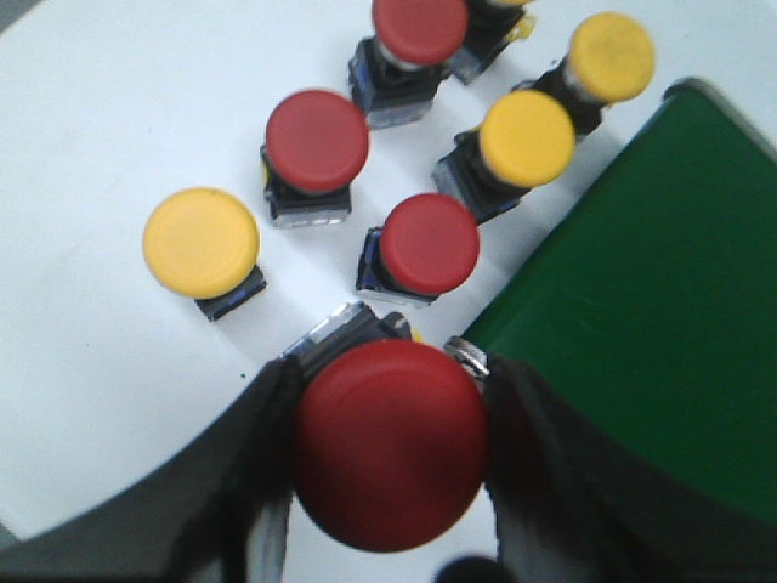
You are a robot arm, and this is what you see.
1. Width of the yellow button at pixel x=200, y=237 please.
Close to 3.7 centimetres.
2. The red button at pixel x=392, y=442: how wide?
My estimate is 3.7 centimetres.
